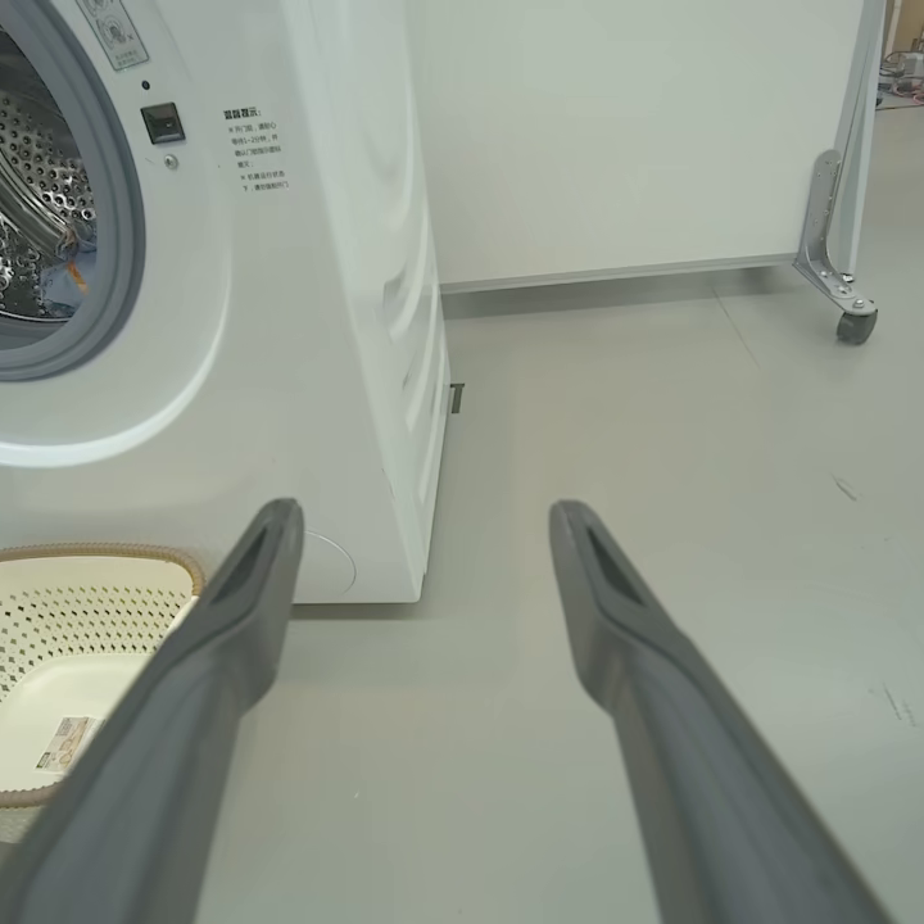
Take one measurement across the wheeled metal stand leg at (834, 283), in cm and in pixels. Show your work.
Actual span ≈ 25.0 cm
Edges: (811, 182), (848, 342)
Span in the image = √((848 - 811)² + (342 - 182)²) = 164 px
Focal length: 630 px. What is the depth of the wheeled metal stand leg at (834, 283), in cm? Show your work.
Distance from the camera = focal length · actual span / span in the image = 630 · 25.0 / 164 = 96.0 cm
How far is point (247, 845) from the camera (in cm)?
50.4
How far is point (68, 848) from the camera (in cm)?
5.7
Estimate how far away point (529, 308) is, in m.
1.163
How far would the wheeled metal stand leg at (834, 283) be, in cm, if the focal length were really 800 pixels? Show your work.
Distance from the camera = focal length · actual span / span in the image = 800 · 25.0 / 164 = 122.0 cm
